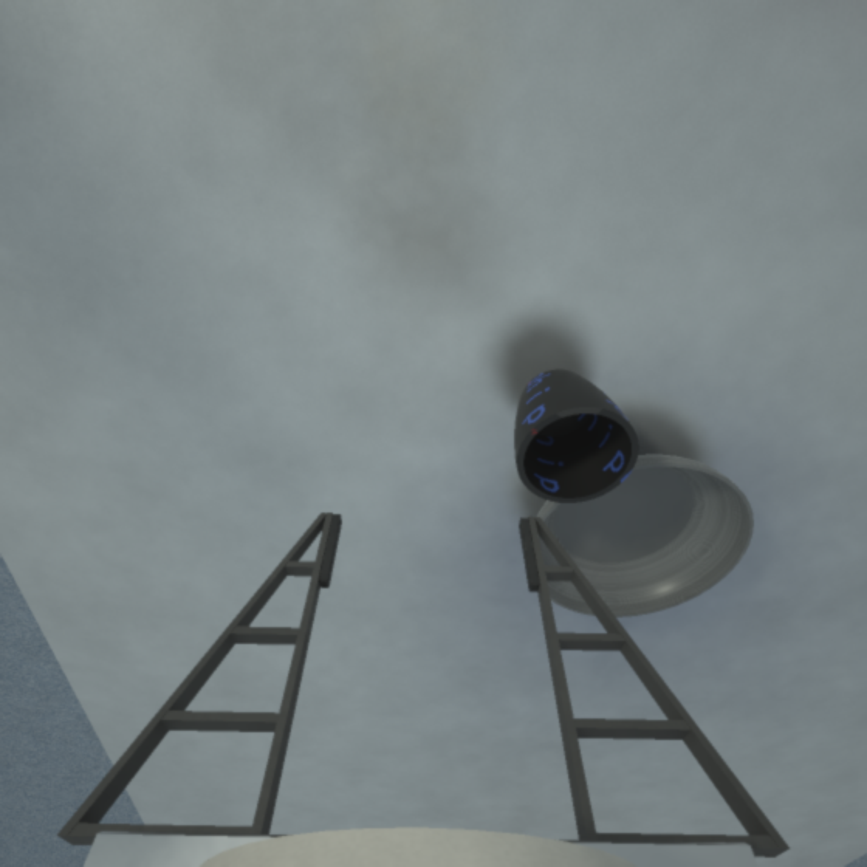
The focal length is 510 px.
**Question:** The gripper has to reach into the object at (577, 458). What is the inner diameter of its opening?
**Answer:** 5 centimetres.

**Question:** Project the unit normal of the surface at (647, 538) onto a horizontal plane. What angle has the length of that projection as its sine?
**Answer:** 0°.

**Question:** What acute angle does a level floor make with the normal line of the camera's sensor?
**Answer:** 55°.

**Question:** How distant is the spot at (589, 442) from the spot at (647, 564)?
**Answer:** 12 centimetres.

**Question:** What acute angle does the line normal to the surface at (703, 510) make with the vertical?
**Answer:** 37°.

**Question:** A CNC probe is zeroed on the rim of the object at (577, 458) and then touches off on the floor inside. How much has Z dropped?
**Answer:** 4 centimetres.

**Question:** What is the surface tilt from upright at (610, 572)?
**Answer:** 53°.

